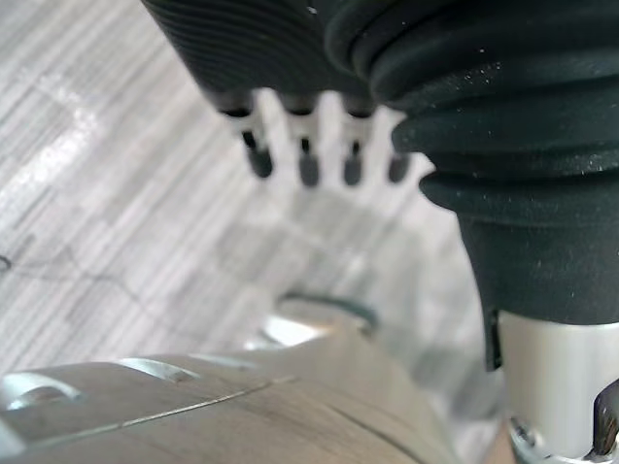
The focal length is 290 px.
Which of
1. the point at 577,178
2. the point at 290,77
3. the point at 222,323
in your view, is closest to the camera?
the point at 577,178

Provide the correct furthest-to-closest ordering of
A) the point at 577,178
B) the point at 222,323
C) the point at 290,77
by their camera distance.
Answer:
the point at 222,323
the point at 290,77
the point at 577,178

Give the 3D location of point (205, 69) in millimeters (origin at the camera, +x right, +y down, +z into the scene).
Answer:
(-32, -51, 95)

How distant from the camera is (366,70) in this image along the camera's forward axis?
0.243 ft

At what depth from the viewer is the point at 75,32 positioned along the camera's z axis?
566 mm

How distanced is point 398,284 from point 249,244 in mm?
273

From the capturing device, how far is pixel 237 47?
8.4cm

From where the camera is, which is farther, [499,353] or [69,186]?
[69,186]

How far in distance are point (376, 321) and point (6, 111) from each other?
2.488 feet

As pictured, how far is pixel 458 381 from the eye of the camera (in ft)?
1.619

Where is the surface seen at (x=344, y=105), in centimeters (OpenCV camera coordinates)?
(1.3, -4.6, 10.9)

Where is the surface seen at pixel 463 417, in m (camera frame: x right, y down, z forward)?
(0.264, 0.320, 0.486)

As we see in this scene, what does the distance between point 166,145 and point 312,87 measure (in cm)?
52.0

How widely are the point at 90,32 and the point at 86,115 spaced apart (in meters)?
0.164

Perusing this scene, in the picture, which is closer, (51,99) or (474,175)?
(474,175)

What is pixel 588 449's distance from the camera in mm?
102

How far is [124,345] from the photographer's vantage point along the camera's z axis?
0.487 metres

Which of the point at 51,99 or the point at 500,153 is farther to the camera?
the point at 51,99

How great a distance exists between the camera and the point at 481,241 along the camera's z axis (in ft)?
0.253

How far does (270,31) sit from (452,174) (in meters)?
0.059

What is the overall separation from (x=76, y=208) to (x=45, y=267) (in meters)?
0.110

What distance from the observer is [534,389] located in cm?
10.2

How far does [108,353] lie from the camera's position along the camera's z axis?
19.09 inches
